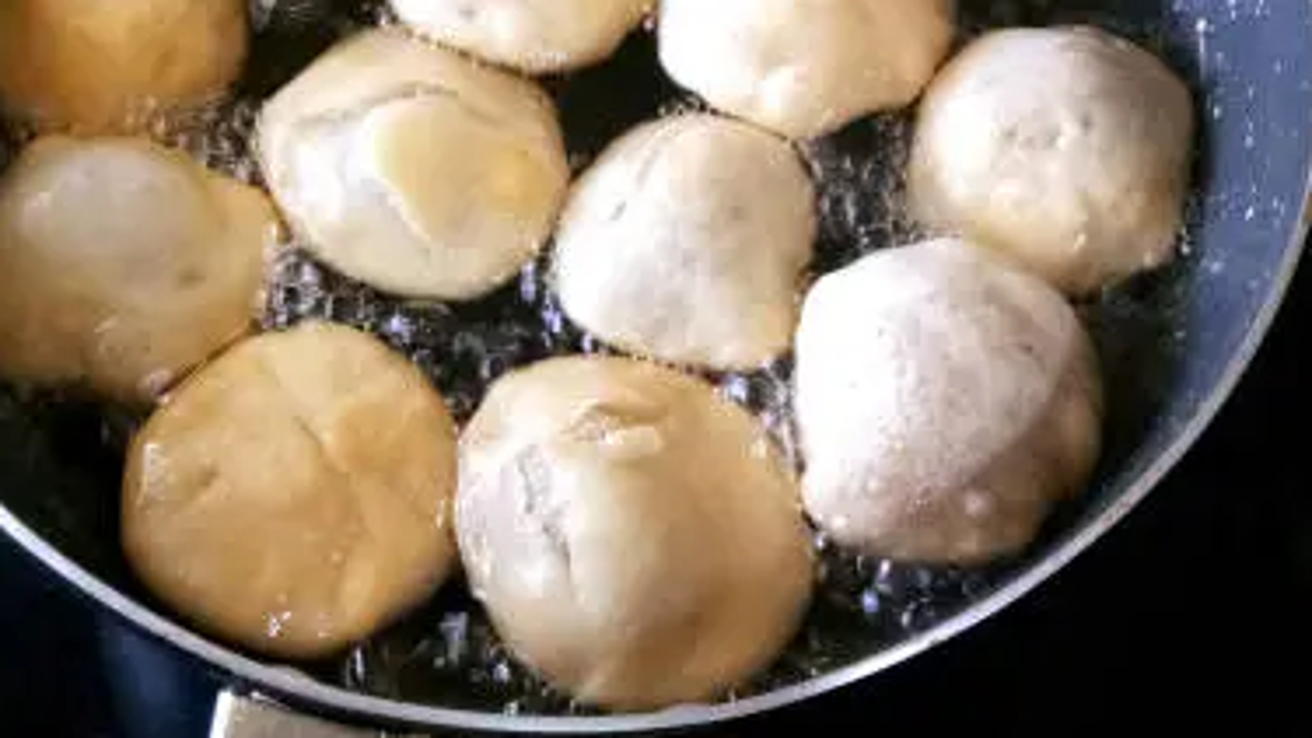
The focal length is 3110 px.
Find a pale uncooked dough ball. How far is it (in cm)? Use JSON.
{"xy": [631, 533], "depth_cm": 52.9}
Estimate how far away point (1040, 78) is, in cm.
57.4
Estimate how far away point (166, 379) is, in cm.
57.3
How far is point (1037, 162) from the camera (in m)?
0.569
